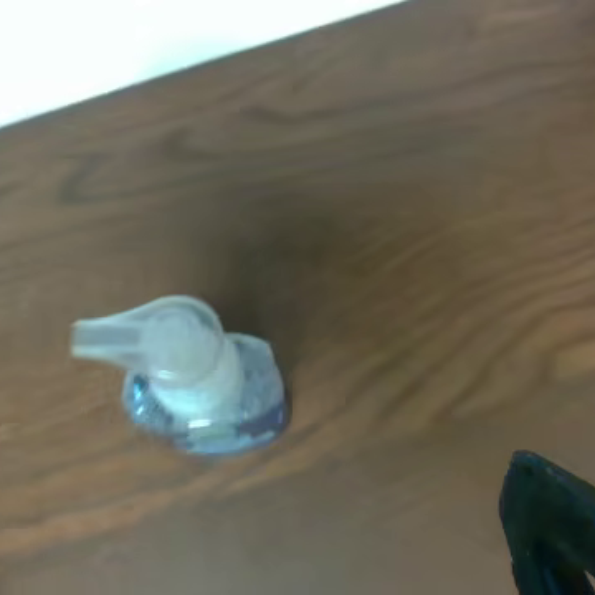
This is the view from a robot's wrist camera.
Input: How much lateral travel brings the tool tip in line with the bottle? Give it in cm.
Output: 1.3 centimetres left.
